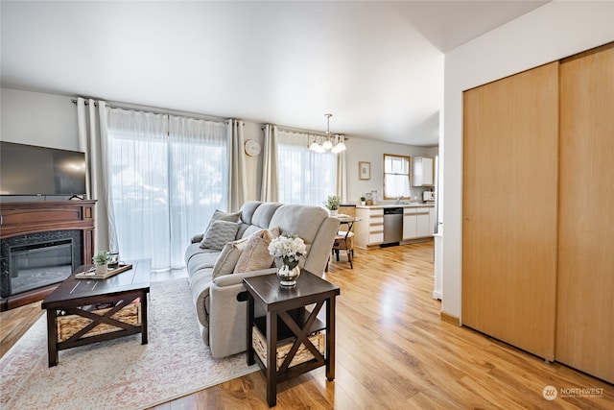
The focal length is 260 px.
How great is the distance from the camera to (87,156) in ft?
11.8

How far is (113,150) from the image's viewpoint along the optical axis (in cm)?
378

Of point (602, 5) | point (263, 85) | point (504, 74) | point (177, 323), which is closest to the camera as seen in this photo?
point (602, 5)

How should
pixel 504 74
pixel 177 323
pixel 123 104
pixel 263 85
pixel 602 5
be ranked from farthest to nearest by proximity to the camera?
pixel 123 104 > pixel 263 85 > pixel 177 323 > pixel 504 74 > pixel 602 5

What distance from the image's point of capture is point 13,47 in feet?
7.65

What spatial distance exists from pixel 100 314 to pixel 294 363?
153 centimetres

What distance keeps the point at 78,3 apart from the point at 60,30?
0.48m

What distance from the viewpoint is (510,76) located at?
199 cm

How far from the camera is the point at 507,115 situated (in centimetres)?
203

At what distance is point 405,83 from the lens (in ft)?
10.3

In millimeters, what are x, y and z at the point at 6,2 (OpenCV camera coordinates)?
(-2047, -1378, 1791)

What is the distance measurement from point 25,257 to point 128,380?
2396 millimetres

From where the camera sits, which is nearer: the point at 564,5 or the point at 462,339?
the point at 564,5

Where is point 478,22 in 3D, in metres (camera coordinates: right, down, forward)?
(1.29, -1.38, 1.99)

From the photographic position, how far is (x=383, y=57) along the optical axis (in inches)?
100

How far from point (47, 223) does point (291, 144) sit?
3.75 metres

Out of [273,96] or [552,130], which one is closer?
[552,130]

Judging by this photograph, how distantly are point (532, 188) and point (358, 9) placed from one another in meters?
1.79

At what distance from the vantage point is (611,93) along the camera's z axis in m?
1.56

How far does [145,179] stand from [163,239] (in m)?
0.96

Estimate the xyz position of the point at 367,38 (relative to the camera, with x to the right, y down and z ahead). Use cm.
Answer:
(52, -141, 223)

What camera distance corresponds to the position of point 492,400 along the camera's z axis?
1.48m

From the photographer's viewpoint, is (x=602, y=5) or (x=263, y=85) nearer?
(x=602, y=5)
